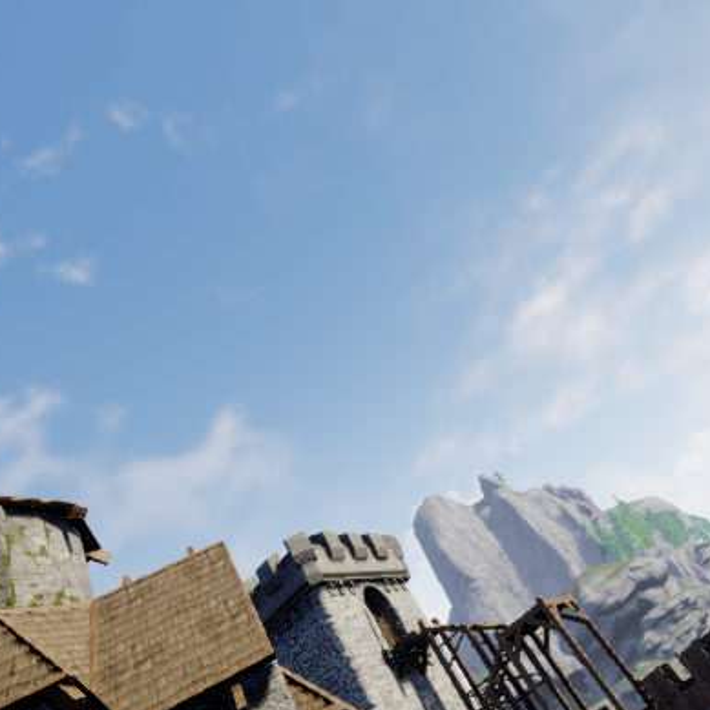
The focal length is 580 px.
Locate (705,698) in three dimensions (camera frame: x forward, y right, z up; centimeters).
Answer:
(2753, 1455, -1463)

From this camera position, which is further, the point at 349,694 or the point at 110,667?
the point at 349,694

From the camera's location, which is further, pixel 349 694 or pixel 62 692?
pixel 349 694

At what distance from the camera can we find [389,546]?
4473cm

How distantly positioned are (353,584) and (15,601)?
29.1 meters

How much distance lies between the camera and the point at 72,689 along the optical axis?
681 cm

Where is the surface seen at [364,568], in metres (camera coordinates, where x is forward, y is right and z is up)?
(40.17, 0.27, -14.43)

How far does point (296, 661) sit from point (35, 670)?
105ft

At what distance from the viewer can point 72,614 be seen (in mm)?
11778

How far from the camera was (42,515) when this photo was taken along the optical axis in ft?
44.6

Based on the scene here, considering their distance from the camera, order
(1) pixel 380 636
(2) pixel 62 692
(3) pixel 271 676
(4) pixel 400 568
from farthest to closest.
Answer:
(4) pixel 400 568 > (1) pixel 380 636 > (3) pixel 271 676 > (2) pixel 62 692

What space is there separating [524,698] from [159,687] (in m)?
29.9

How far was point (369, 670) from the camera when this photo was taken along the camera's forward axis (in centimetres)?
3391

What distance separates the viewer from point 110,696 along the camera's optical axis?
982 cm

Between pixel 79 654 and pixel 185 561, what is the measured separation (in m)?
2.78

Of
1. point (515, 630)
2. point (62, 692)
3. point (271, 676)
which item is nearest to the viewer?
point (62, 692)

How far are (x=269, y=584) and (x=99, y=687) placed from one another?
28439mm

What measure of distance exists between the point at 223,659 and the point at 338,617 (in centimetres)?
2730

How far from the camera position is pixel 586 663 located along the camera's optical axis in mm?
29251

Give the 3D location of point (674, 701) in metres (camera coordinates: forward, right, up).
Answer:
(28.10, 13.58, -15.17)

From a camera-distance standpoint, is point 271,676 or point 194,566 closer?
point 271,676

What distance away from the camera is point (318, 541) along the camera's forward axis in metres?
39.0

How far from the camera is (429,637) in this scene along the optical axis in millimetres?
35979
